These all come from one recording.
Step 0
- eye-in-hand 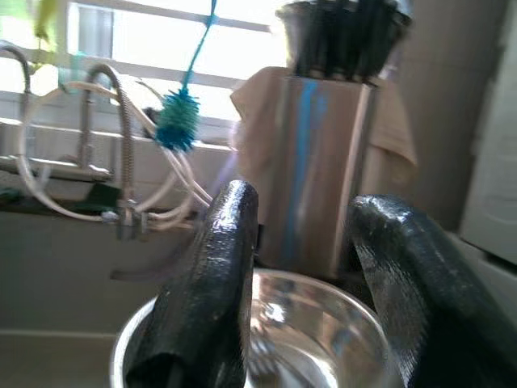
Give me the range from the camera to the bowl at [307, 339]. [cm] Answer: 23.3
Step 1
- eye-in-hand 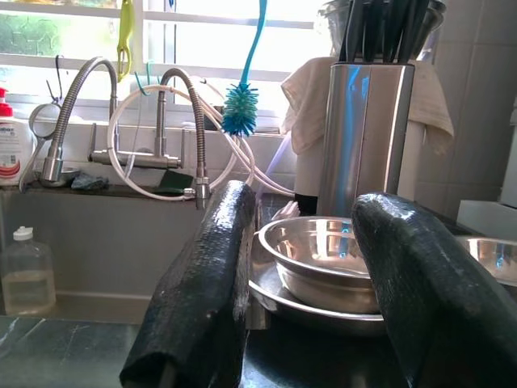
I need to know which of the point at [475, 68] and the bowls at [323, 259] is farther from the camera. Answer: point at [475, 68]
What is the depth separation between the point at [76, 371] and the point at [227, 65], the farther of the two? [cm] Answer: 52.7
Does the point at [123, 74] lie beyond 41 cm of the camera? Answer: Yes.
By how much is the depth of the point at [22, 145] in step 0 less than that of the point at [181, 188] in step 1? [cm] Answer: 13.9
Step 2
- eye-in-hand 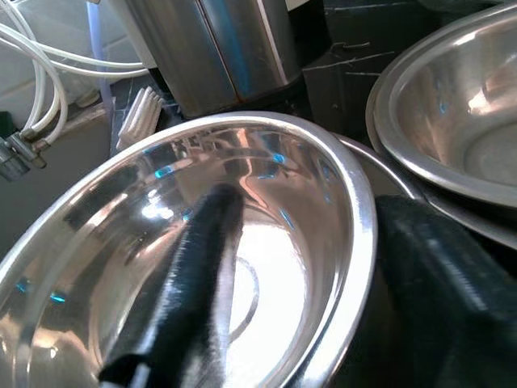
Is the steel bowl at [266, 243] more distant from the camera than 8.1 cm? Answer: Yes.
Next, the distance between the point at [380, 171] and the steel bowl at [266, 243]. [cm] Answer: 5.8
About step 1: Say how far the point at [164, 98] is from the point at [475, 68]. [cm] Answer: 61.8
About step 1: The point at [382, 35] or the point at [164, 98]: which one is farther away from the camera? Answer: point at [164, 98]
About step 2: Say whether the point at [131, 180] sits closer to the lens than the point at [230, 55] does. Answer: Yes.
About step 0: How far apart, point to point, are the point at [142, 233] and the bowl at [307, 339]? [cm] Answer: 28.8
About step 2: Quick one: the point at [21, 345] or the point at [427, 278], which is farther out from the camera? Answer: point at [21, 345]
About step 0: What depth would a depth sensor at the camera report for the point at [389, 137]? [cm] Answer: 47.5
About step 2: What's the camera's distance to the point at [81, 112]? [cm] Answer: 40.9
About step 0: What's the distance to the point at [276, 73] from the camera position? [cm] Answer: 45.1
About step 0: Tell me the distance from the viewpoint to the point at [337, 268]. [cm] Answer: 38.4
